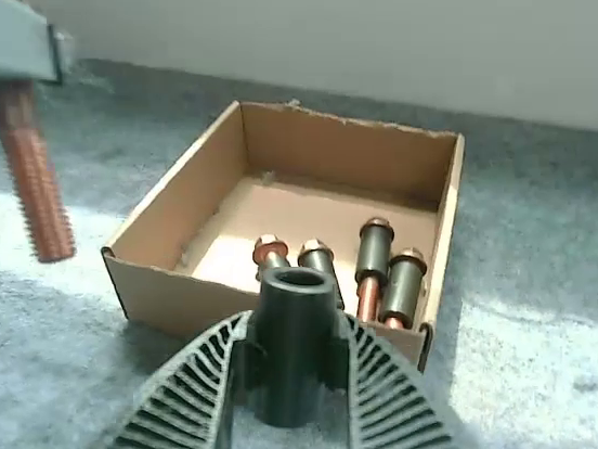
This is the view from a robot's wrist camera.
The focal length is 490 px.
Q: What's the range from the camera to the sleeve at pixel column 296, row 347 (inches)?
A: It's roughly 4 in from the lens.
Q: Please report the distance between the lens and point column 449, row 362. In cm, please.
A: Point column 449, row 362 sits about 24 cm away.
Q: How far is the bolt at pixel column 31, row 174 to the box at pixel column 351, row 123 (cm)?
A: About 23 cm, straight-line.
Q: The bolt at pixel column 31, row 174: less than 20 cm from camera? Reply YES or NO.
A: YES
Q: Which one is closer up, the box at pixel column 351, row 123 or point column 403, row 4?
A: The box at pixel column 351, row 123 is in front.
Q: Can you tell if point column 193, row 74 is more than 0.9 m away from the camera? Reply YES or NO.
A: NO
